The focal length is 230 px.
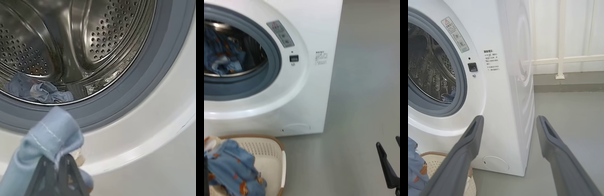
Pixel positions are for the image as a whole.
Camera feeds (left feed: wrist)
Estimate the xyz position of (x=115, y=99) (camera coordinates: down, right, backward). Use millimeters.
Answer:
(3, 24, -333)

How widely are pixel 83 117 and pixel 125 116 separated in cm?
6.2

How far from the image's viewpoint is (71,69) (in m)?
0.683

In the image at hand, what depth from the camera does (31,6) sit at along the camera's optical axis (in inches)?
22.80

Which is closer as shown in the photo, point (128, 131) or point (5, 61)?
point (128, 131)

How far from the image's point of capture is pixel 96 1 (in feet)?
1.994

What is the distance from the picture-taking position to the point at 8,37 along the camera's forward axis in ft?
1.977

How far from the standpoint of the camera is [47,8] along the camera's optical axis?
589 mm

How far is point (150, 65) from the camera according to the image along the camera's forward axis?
1.033ft

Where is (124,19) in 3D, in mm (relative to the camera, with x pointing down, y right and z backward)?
(-205, 68, -645)

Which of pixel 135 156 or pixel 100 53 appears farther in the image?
pixel 100 53

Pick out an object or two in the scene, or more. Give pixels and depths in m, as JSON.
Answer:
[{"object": "steel drum", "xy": [44, 27], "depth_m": 0.610}]

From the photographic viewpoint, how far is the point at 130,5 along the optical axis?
628 mm

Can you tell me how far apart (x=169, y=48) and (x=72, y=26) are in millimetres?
376

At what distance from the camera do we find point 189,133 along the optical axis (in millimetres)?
358

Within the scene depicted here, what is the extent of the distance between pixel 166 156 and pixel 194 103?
0.307ft

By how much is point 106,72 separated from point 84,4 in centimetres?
18.9
